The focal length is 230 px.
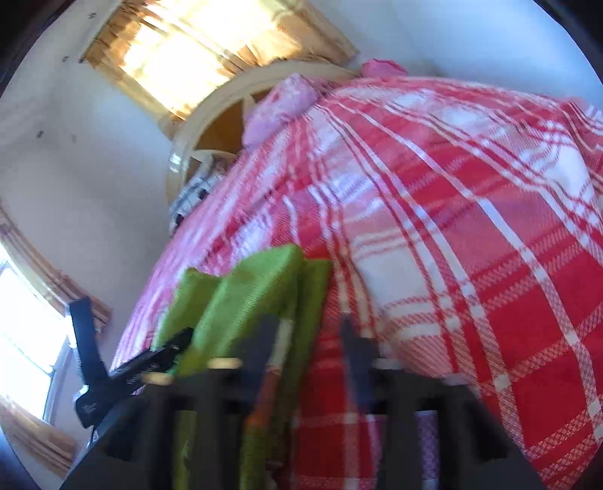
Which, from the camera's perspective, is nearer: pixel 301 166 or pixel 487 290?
pixel 487 290

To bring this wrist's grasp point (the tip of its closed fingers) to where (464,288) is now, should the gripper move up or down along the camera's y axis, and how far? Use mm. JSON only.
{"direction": "up", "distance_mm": 22}

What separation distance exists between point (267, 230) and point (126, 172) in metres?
2.202

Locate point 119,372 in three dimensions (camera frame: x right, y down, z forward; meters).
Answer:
(-0.151, 0.093, 0.128)

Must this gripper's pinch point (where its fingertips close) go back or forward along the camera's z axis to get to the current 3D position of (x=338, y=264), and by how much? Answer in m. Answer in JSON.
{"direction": "forward", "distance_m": 0.048}

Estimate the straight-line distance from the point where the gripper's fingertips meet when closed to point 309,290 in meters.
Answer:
0.039

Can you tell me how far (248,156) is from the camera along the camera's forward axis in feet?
3.689

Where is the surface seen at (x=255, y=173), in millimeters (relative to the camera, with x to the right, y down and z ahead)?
(-146, -260, 660)

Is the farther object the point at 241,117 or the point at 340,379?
the point at 241,117

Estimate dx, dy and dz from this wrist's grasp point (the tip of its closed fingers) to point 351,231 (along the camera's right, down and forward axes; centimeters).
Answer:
(3.9, -6.0, 5.9)

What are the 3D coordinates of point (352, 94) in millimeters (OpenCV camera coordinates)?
(164, -558, 625)

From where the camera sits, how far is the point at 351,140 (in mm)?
315

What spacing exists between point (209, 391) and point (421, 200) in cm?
17.2

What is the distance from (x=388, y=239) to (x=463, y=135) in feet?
0.474

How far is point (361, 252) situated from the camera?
164mm

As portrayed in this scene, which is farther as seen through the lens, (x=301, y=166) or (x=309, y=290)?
(x=301, y=166)

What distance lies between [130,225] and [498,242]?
8.743ft

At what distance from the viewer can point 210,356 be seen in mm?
153

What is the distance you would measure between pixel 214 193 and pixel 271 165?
2.098 ft

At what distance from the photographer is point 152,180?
168.7 centimetres

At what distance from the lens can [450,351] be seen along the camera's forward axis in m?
0.080

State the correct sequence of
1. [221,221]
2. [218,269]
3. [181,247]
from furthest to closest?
[181,247], [221,221], [218,269]

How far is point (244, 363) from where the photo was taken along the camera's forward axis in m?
0.077

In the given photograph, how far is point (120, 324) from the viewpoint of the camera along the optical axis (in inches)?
55.25

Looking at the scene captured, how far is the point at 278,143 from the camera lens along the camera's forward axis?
2.509ft

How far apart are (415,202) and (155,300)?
0.733 m

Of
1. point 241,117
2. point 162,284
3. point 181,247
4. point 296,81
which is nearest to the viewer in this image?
point 162,284
